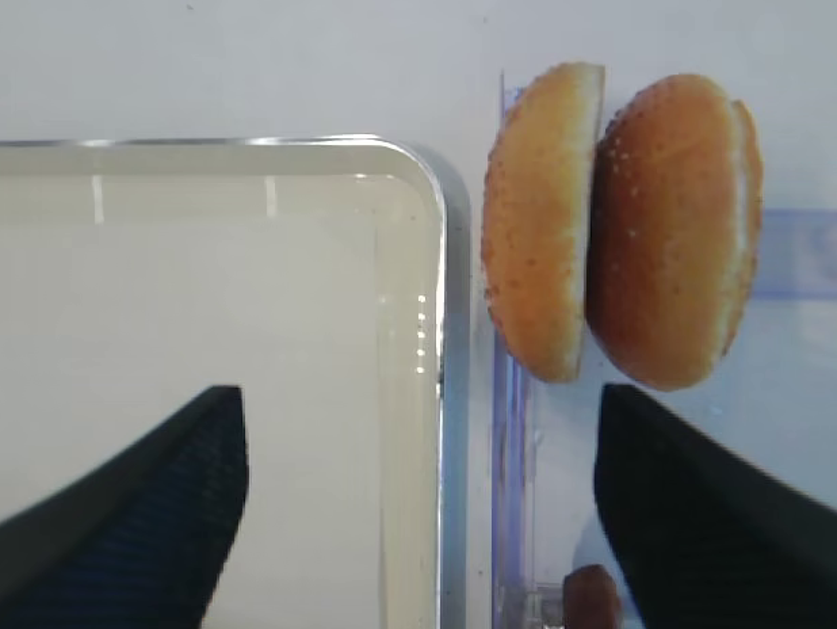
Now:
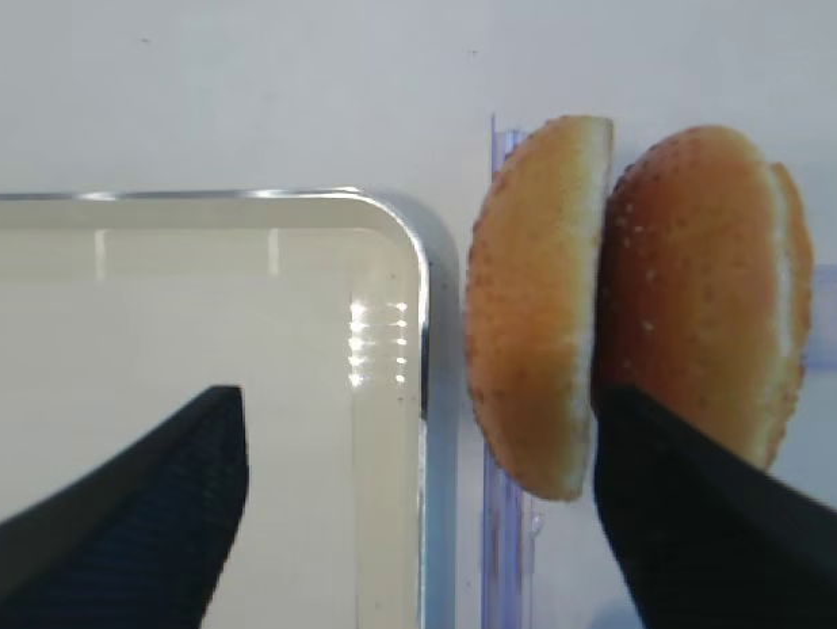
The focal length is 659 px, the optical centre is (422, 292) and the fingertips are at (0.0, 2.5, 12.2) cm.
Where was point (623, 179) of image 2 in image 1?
[613, 121]
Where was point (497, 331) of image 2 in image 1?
[510, 230]
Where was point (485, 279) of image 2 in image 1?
[500, 191]
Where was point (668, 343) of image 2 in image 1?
[648, 245]
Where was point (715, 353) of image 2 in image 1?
[686, 249]
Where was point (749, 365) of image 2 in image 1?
[712, 257]
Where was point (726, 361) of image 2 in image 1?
[694, 255]
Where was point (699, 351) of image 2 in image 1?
[673, 248]
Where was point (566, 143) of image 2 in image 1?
[566, 80]
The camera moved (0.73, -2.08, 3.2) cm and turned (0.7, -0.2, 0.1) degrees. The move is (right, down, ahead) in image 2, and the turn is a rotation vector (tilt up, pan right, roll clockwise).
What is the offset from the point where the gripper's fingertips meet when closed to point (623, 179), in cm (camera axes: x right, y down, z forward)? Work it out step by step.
In image 1: (613, 121)
Lens distortion: small
Corrected for the turn = (613, 121) rotated by (-0.7, 0.2, -0.1) degrees = (615, 129)
Shift in y = 129 - 179 = -50 px
Pixels from centre = 129 - 292 = -163 px
Depth = (focal length * move down - pixels from centre * move ahead) / shift = (659 * (-2.08) - (-163) * 3.2) / (-50) = (-1370.72 - (-521.6)) / (-50) = -849.12 / (-50) = 17.0 cm
Right of the camera = (x - centre x) * depth / focal length = (623 - 422) * 17.0 / 659 = 5.2 cm
Down from the camera = (y - centre y) * depth / focal length = (179 - 292) * 17.0 / 659 = -2.9 cm
From the fingertips = (right, down, depth) - fingertips = (5.2, -2.9, 17.0) - (0.0, 2.5, 12.2) = (5.2, -5.4, 4.8) cm
Would closing now pinch that exact spot? no
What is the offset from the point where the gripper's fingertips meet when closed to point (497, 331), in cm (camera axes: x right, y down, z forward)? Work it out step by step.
In image 1: (510, 230)
Lens distortion: small
Corrected for the turn = (510, 230) rotated by (-0.7, 0.2, -0.1) degrees = (512, 238)
Shift in y = 238 - 331 = -93 px
Pixels from centre = 238 - 292 = -54 px
Depth = (focal length * move down - pixels from centre * move ahead) / shift = (659 * (-2.08) - (-54) * 3.2) / (-93) = (-1370.72 - (-172.8)) / (-93) = -1197.92 / (-93) = 12.9 cm
Right of the camera = (x - centre x) * depth / focal length = (497 - 422) * 12.9 / 659 = 1.5 cm
Down from the camera = (y - centre y) * depth / focal length = (331 - 292) * 12.9 / 659 = 0.8 cm
From the fingertips = (right, down, depth) - fingertips = (1.5, 0.8, 12.9) - (0.0, 2.5, 12.2) = (1.5, -1.7, 0.7) cm
Would closing now pinch that exact spot? maybe
